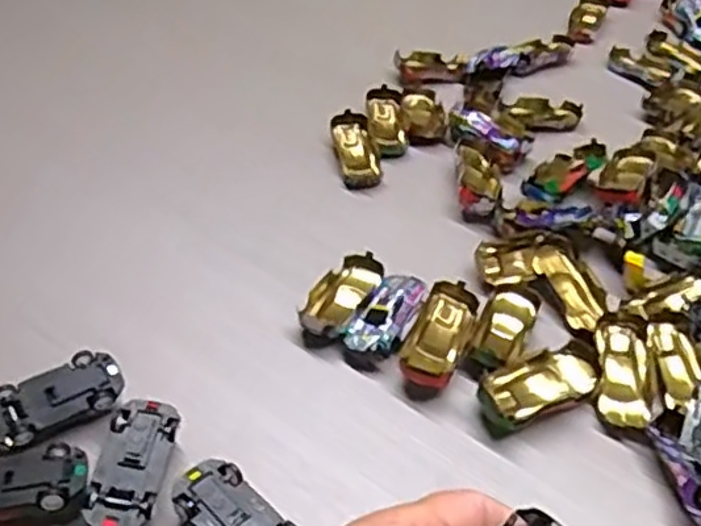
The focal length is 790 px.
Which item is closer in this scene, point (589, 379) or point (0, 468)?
point (0, 468)

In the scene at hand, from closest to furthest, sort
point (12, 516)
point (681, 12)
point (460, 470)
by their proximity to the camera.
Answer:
point (12, 516) < point (460, 470) < point (681, 12)

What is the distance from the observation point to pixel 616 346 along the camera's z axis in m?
0.43

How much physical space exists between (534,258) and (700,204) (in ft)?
0.39

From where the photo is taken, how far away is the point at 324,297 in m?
0.45

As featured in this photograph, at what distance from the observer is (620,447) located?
1.296 ft

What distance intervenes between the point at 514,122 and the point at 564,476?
281 millimetres

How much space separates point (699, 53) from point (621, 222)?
27.8cm

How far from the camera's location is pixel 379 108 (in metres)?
0.60

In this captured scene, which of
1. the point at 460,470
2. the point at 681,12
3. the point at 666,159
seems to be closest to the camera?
the point at 460,470

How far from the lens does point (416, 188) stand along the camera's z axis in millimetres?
541

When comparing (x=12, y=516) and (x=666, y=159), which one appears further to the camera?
(x=666, y=159)

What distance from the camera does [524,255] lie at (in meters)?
0.48

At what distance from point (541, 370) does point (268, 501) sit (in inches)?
6.18

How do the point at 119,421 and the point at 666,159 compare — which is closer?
the point at 119,421

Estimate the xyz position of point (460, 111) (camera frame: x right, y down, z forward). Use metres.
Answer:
(0.079, -0.108, 0.565)

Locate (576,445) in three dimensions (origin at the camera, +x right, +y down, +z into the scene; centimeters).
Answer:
(11.3, 9.1, 39.6)

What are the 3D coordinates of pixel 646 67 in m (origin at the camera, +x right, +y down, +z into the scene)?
(0.246, -0.162, 0.659)

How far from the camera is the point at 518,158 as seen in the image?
0.55 meters

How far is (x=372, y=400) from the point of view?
1.347ft

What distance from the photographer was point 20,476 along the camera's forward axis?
0.35m

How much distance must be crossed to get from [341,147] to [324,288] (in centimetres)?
14.4

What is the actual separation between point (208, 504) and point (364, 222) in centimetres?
23.2
